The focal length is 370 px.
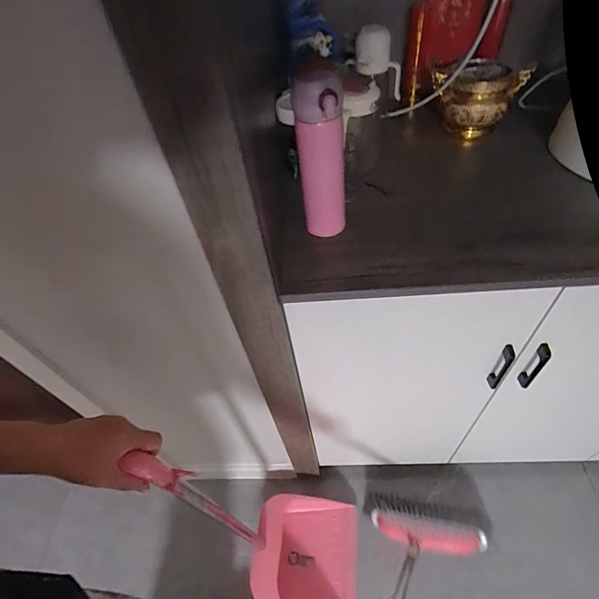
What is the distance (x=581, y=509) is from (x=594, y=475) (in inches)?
4.39

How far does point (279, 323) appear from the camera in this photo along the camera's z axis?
1.742 feet

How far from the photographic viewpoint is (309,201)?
53.9 centimetres

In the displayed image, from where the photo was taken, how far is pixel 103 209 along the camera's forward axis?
17.61 inches

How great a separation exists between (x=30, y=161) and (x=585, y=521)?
146.6 cm

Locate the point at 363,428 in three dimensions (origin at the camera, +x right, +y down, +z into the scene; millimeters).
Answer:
(157, 315, 906)

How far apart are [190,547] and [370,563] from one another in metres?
0.535

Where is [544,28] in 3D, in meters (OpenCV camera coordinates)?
(0.450, -0.497, 0.681)

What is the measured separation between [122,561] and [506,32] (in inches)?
63.88

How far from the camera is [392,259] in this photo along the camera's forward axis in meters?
0.526

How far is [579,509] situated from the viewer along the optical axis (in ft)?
3.446

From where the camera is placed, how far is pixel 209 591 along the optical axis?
1.020 m

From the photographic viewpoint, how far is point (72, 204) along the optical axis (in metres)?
0.442

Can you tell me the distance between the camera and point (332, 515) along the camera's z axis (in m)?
1.074

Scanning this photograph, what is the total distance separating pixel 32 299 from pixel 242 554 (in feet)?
3.074

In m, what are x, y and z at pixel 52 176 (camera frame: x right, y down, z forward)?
(-0.270, -0.135, 0.406)

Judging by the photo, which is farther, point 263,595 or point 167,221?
point 263,595

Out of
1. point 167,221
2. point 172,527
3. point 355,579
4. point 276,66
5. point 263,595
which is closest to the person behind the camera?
point 167,221

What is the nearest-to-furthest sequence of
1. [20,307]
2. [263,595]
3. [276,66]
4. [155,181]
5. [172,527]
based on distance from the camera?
1. [155,181]
2. [20,307]
3. [276,66]
4. [263,595]
5. [172,527]

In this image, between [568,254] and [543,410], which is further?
[543,410]

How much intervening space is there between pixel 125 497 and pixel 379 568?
816 mm

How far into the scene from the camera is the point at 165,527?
117.5 centimetres

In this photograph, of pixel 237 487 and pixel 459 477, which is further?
pixel 237 487
